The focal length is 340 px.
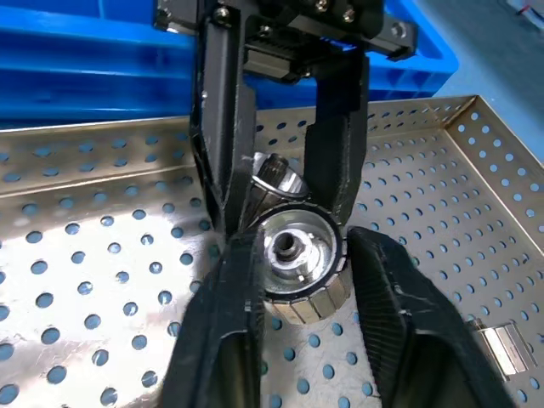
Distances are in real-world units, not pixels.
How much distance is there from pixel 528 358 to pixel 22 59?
25.4 cm

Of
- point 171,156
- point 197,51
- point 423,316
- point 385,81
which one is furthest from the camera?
point 385,81

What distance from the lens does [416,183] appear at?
24.2cm

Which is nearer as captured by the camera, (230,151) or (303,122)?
(230,151)

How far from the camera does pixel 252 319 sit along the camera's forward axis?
0.202 feet

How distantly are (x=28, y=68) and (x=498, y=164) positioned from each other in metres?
0.31

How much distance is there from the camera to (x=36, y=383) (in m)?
0.12

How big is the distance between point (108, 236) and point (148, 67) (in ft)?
0.27

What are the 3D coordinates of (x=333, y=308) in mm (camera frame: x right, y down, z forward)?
(20, 31, 101)

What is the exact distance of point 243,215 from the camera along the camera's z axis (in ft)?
0.35

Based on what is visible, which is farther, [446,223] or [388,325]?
[446,223]

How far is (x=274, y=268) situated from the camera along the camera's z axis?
0.333ft

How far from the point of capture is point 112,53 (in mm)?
140

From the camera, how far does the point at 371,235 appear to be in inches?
3.48

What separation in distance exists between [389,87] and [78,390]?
9.41 inches

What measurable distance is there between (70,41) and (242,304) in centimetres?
12.9

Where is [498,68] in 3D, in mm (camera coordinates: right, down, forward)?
(286, -172, 401)

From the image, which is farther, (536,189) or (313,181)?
(536,189)

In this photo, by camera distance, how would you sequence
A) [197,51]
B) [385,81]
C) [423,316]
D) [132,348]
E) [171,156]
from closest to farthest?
[423,316] < [197,51] < [132,348] < [171,156] < [385,81]

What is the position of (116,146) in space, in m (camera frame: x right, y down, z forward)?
(-0.069, -0.028, 0.151)

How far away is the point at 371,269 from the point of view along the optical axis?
79mm

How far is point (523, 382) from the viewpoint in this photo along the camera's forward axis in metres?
0.18

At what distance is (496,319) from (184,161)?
0.685 feet
